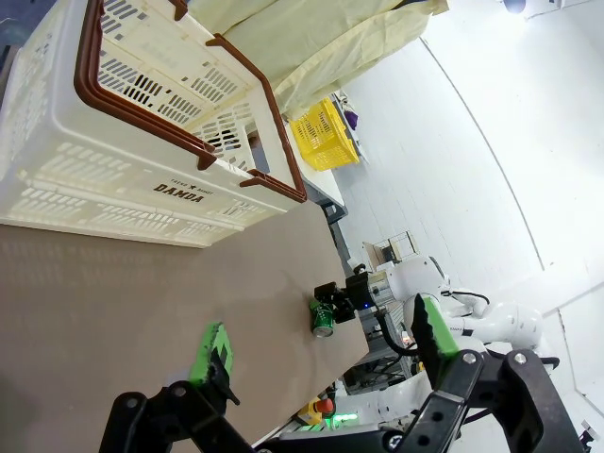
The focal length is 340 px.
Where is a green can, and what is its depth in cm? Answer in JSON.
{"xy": [322, 311], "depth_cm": 84.9}
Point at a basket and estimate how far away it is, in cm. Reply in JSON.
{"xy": [133, 108], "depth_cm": 21.6}
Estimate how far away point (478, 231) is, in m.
3.957
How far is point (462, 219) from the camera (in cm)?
405.5
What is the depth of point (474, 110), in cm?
399.3
